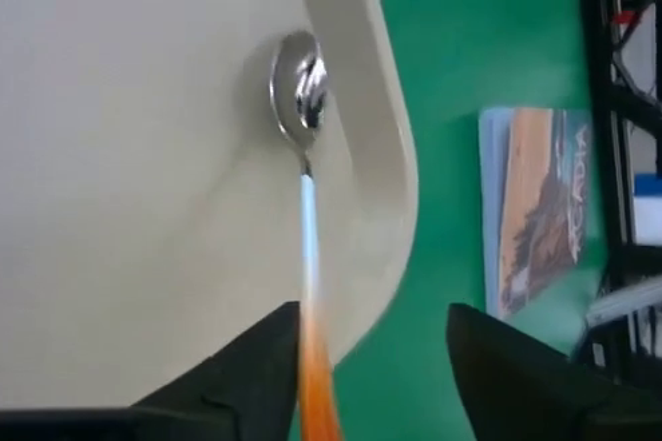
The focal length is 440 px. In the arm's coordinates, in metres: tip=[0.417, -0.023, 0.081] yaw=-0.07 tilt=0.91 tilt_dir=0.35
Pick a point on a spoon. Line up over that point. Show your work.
Spoon: at (300, 78)
Spot straight below the gripper: (210, 295)
Gap right in the picture: about 0.041 m
Gap up in the picture: about 0.090 m
Picture right, in the arm's axes = (cos(yaw), sin(yaw)) = (cos(-0.07), sin(-0.07)) = (0.998, -0.070)
Picture up, in the arm's axes = (-sin(yaw), cos(yaw)) = (0.070, 0.998)
Move = gap right * picture right + gap up * picture up = 0.041 * (0.998, -0.070) + 0.090 * (0.070, 0.998) = (0.047, 0.087) m
New position = tip + move = (0.417, -0.023) + (0.047, 0.087) = (0.464, 0.064) m
Length of the move = sqrt(0.047^2 + 0.087^2) = 0.099 m
Lined up already (within 0.02 m)? 0.099 >= 0.02, so no
